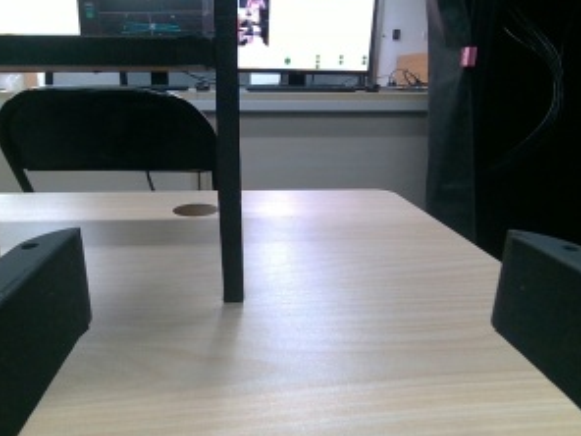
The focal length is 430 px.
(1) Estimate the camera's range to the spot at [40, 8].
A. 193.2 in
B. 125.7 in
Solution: B
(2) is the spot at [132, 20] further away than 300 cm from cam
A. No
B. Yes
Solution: A
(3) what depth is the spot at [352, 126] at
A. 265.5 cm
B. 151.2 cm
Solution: B
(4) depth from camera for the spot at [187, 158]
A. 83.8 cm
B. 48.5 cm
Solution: A
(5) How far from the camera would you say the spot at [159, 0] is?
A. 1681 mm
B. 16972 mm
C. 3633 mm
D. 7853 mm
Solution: A
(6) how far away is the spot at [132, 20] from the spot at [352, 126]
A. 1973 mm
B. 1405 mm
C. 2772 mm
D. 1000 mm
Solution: D
